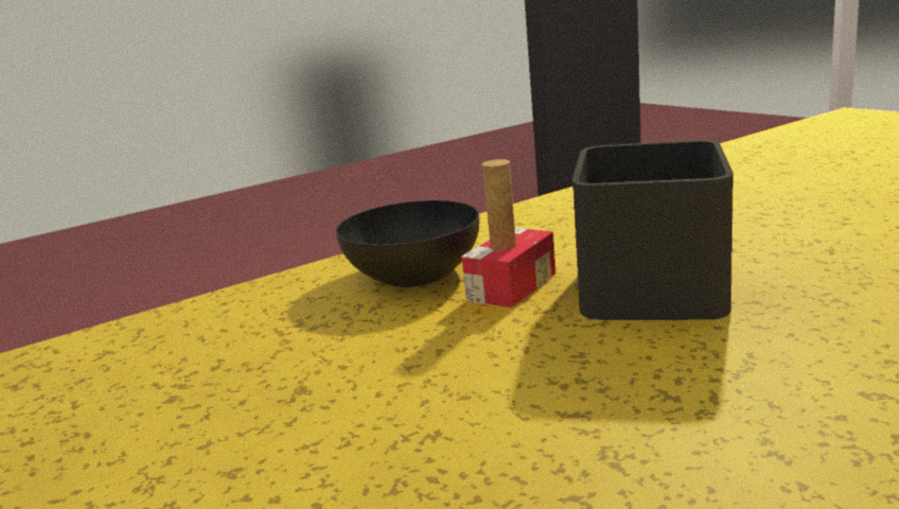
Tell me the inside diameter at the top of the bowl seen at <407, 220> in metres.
0.117
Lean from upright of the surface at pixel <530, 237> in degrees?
90
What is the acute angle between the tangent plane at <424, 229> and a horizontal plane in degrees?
58
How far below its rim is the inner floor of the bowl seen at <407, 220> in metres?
0.045
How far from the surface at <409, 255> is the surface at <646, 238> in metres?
0.180
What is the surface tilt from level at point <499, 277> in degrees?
90
